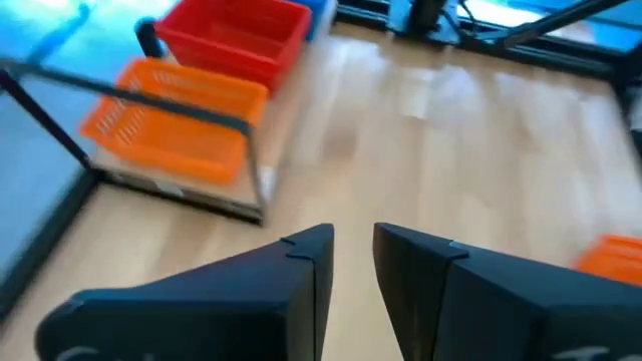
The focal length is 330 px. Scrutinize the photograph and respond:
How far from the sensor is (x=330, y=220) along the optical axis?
414 mm

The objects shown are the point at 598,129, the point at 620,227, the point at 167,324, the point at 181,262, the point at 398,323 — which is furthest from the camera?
the point at 598,129

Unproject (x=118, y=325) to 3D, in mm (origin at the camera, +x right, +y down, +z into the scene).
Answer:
(-22, 16, 35)

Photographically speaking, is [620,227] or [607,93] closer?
[620,227]

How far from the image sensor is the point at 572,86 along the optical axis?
24.84 inches

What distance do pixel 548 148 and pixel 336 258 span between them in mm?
412

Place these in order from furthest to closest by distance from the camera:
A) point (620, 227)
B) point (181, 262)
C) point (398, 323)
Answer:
point (620, 227)
point (181, 262)
point (398, 323)

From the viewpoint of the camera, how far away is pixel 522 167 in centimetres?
50.1

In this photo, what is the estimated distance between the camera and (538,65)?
25.20 inches

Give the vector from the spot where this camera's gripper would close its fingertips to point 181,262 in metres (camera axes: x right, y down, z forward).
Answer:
(-0.170, 0.070, 0.253)

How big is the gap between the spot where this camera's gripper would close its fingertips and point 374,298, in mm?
285

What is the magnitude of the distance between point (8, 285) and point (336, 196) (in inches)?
14.57

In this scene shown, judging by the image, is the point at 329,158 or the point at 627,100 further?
the point at 627,100

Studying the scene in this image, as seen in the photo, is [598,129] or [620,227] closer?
[620,227]

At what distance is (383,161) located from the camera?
1.558 ft

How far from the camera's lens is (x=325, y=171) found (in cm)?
45.4

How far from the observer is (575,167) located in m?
0.515

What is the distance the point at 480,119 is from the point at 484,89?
8.3 cm

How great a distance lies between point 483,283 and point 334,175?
0.403 meters

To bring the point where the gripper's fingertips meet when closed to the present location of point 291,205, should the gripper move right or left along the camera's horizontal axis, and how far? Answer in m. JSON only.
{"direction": "left", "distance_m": 0.051}

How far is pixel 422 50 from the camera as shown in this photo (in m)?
0.637

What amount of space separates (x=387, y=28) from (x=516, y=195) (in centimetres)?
39.1

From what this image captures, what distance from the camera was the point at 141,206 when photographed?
1.299 ft

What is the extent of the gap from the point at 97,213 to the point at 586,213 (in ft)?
2.172

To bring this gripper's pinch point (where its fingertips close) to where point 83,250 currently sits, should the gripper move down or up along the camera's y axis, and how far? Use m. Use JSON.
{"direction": "down", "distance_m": 0.056}

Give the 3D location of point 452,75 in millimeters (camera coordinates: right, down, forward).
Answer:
(244, -203, 605)

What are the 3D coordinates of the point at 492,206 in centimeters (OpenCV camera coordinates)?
(23.9, 3.2, 45.6)
